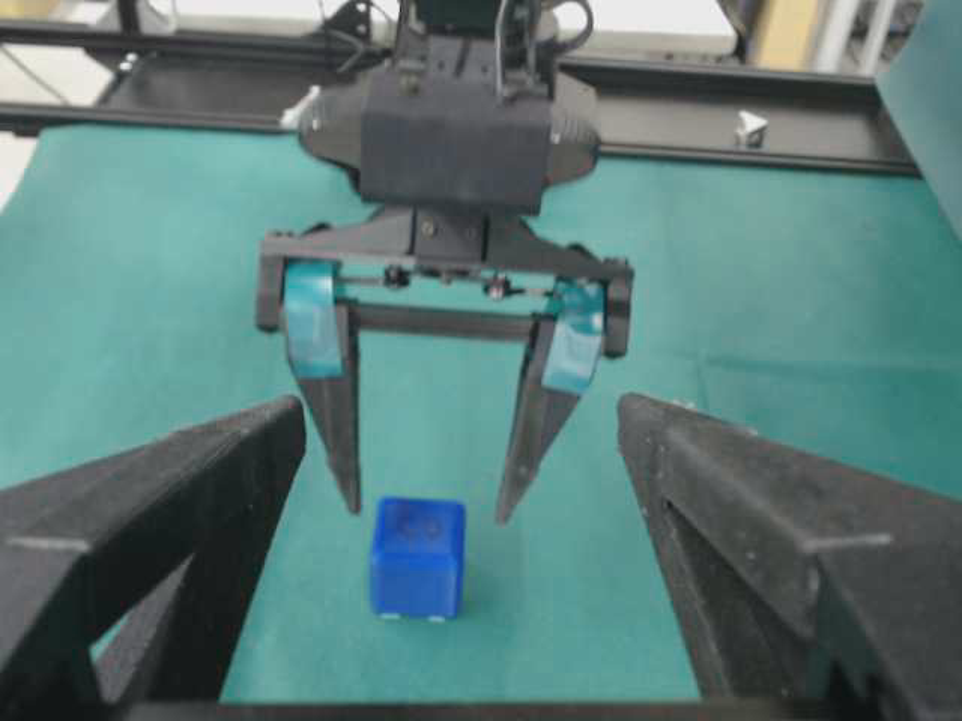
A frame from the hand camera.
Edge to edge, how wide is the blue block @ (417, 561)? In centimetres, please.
Maybe 4 centimetres.
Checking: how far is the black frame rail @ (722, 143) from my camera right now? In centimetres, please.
The depth is 78 centimetres.
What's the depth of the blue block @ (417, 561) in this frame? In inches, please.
Somewhere near 16 inches.
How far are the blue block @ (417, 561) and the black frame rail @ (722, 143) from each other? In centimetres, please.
~50 centimetres
